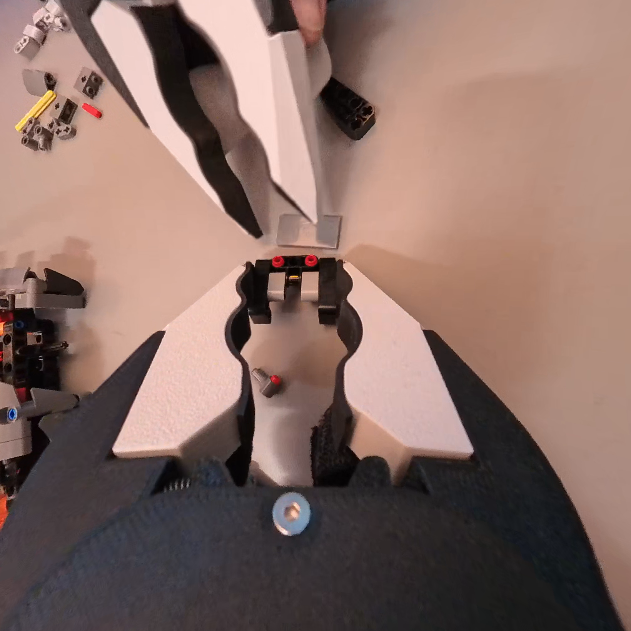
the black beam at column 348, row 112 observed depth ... 14.8 cm
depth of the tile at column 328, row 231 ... 15.4 cm
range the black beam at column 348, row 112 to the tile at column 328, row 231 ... 5.9 cm
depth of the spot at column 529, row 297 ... 13.6 cm
